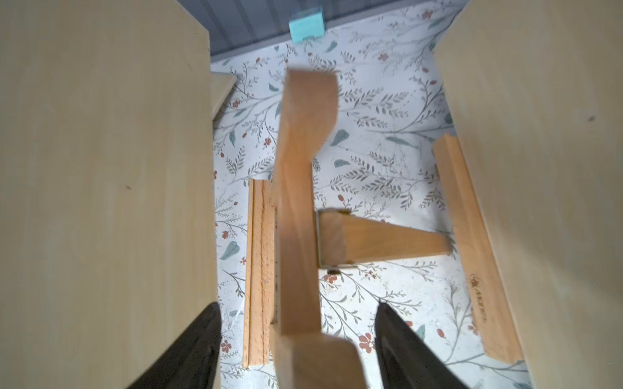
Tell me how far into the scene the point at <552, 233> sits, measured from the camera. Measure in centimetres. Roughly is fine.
approx. 16 cm
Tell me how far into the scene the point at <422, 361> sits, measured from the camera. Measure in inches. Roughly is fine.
approx. 3 in
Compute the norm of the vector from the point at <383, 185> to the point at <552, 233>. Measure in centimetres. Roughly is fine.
approx. 15 cm
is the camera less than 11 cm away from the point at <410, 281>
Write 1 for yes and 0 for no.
0
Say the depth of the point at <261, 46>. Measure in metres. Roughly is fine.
approx. 0.41 m
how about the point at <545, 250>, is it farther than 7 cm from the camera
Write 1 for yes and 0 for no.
1
